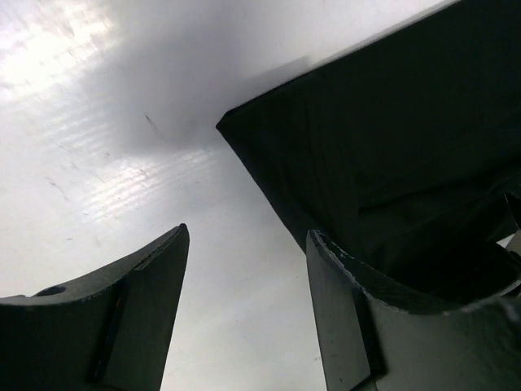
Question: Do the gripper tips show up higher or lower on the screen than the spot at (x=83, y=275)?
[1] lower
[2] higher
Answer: [2]

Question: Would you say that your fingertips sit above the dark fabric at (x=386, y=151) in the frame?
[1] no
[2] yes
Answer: [1]

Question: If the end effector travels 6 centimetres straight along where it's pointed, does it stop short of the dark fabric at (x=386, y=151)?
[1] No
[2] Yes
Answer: [2]

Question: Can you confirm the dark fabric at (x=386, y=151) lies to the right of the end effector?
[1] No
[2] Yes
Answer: [2]

